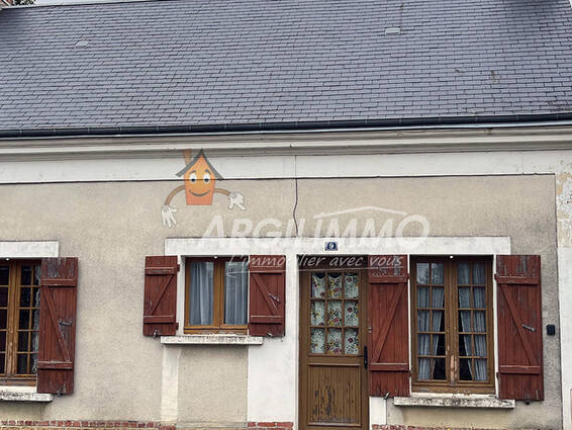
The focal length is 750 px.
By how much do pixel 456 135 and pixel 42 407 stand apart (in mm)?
5639

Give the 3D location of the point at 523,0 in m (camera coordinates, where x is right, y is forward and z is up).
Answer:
(3.48, 10.84, 3.13)

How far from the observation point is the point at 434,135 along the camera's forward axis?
8227 mm

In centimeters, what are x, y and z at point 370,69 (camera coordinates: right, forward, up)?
(110, 966, 189)

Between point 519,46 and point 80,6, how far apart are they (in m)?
7.20

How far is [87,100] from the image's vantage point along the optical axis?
957 centimetres

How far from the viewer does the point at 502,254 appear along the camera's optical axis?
8.11m

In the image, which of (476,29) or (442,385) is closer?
(442,385)

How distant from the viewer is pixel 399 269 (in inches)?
326

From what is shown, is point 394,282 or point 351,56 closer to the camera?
point 394,282

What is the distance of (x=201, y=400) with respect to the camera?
332 inches

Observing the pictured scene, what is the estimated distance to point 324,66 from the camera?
9870 mm

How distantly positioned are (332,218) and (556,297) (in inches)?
101

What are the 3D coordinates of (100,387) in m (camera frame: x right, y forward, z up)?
(-2.13, 8.60, -1.97)

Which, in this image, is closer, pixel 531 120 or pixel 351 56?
pixel 531 120

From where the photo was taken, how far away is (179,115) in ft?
29.4

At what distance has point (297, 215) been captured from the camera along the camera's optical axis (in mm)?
8522

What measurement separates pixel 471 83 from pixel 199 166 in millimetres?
3421

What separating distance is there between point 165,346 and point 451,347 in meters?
3.23

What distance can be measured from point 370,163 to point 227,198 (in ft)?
5.55

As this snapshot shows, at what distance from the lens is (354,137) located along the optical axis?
8.38 metres
